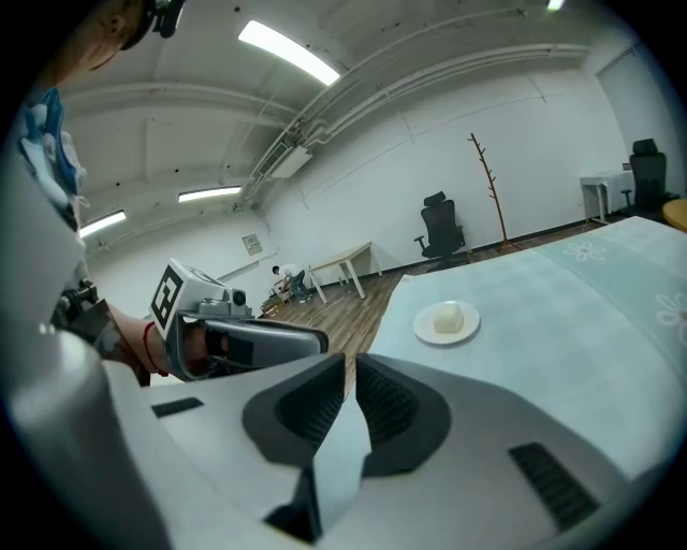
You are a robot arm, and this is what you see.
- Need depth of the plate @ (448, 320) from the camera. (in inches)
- Around 12.0 in.
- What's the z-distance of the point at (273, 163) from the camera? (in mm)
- Around 2611 mm.
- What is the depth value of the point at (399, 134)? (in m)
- Around 2.142 m.
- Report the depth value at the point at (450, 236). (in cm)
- Around 209.9 cm.
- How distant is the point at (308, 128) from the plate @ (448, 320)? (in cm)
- Around 348.5 cm.
